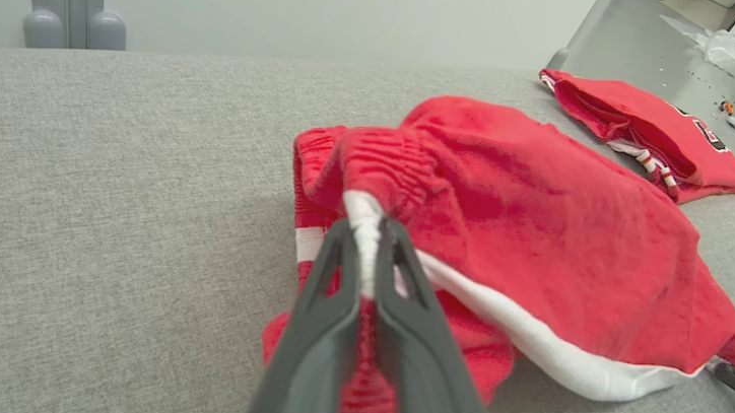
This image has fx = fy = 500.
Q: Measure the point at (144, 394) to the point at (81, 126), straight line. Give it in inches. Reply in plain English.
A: Approximately 5.9 inches.
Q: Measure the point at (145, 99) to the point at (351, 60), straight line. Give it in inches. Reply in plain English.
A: Approximately 22.8 inches.
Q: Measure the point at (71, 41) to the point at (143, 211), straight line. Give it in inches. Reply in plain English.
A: Approximately 19.2 inches.
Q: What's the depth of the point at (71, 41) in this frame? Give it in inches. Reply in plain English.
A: I'd estimate 22.6 inches.
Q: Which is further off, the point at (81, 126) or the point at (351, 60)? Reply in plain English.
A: The point at (351, 60) is further.
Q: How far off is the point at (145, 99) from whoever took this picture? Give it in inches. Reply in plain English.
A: Estimated at 11.0 inches.
